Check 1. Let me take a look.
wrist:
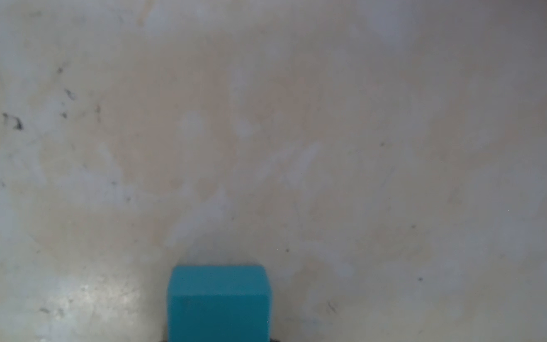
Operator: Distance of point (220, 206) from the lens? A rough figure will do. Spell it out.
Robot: eight centimetres
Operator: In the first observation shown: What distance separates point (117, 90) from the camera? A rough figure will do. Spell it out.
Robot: seven centimetres
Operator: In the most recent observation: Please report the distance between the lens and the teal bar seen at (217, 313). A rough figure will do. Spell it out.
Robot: seven centimetres
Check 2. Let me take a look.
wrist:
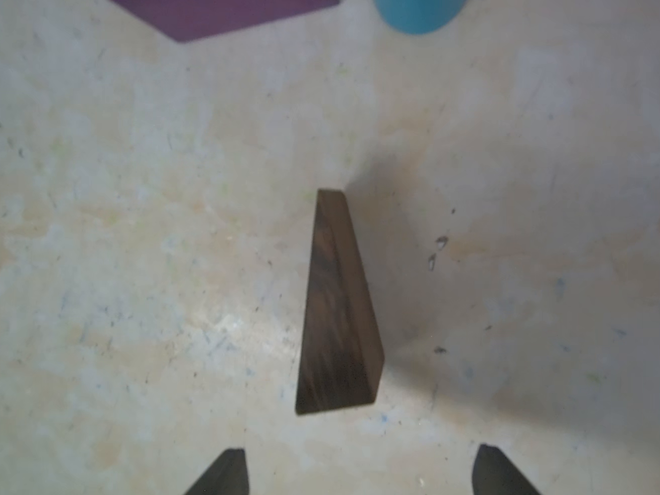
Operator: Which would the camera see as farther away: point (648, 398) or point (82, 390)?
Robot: point (82, 390)
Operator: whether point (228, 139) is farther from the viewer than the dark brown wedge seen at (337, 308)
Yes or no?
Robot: yes
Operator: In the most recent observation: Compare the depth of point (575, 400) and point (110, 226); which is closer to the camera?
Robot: point (575, 400)
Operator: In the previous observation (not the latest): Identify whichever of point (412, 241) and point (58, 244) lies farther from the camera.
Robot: point (412, 241)
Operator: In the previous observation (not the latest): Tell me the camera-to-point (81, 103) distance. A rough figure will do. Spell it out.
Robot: seven centimetres
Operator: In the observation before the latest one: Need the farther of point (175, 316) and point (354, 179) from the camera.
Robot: point (354, 179)
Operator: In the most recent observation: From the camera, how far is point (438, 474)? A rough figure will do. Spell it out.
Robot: twelve centimetres
